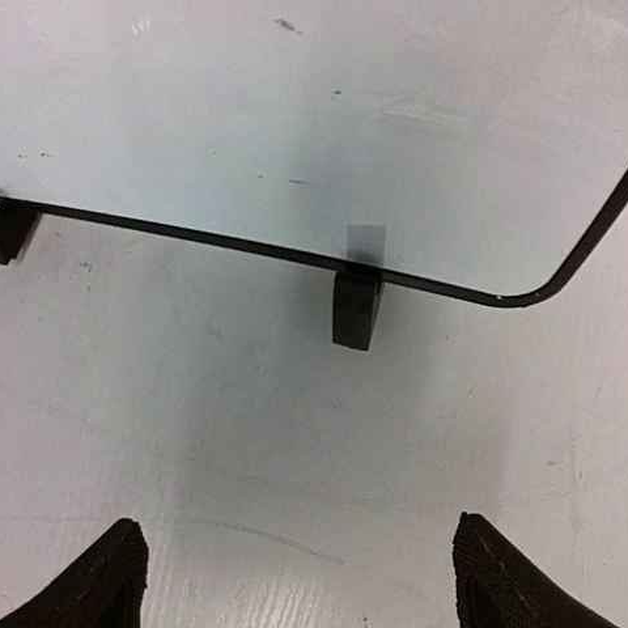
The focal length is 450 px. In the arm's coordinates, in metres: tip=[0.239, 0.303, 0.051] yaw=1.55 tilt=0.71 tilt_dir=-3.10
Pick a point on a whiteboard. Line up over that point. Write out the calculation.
Whiteboard: at (465, 130)
Going straight down, the gripper lands at: (316, 499)
Offset right in the picture ≈ 0.038 m
Offset up in the picture ≈ 0.091 m
Picture right, in the arm's axes = (cos(yaw), sin(yaw)) = (cos(1.55), sin(1.55)) = (0.021, 1.000)
Picture up, in the arm's axes = (-sin(yaw), cos(yaw)) = (-1.000, 0.021)
Move = offset right × picture right + offset up × picture up = 0.038 × (0.021, 1.000) + 0.091 × (-1.000, 0.021) = (-0.090, 0.040) m
New position = tip + move = (0.239, 0.303) + (-0.090, 0.040) = (0.149, 0.343) m
Distance to move = √((-0.090)² + 0.040²) = 0.098 m
Lined up already (within 0.02 m)? 0.098 ≥ 0.02, so no
